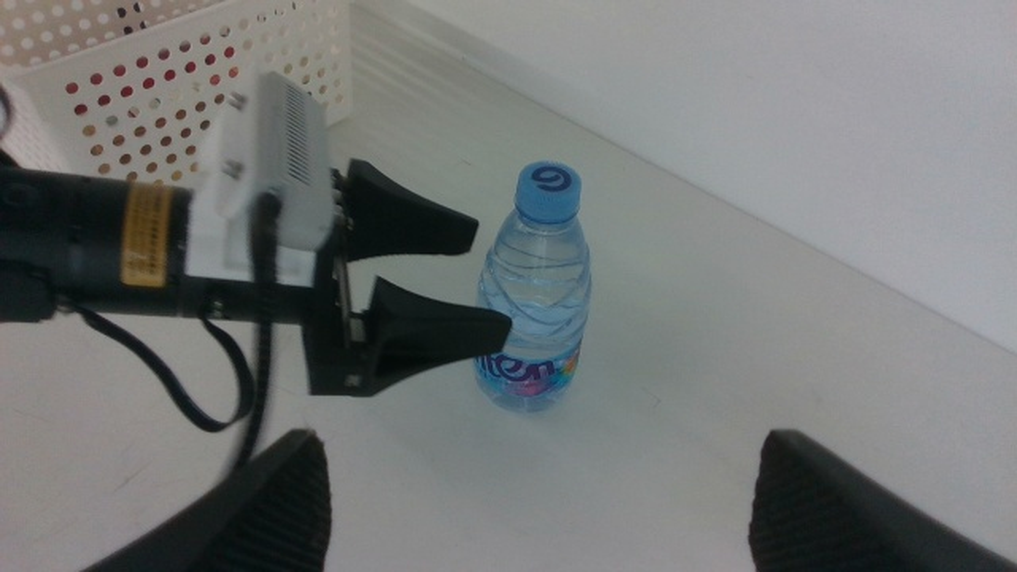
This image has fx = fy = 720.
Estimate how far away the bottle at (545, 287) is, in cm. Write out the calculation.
Real span ≈ 5.9 cm
Opposite edges: (478, 280), (590, 292)
Span in the image = √((590 - 478)² + (292 - 280)²) = 113 px
Distance from the camera = focal length · real span / span in the image = 720 · 5.9 / 113 = 37.6 cm
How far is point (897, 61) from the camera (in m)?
0.456
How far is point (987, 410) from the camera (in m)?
0.468
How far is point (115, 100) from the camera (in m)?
0.456
